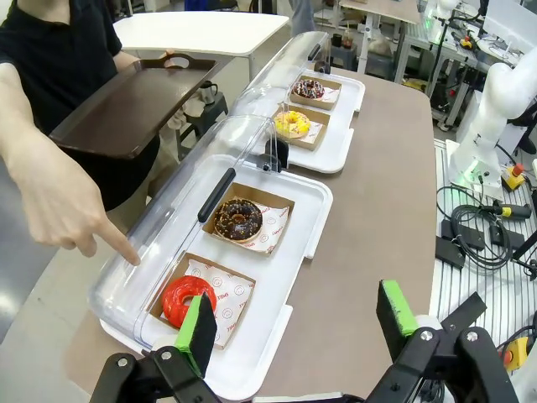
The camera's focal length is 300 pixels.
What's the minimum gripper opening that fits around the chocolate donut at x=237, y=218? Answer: approximately 8.9cm
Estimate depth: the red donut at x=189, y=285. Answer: approximately 48.7cm
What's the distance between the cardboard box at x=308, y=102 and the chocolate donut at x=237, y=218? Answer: approximately 44.5cm
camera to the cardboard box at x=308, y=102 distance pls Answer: approximately 83.4cm
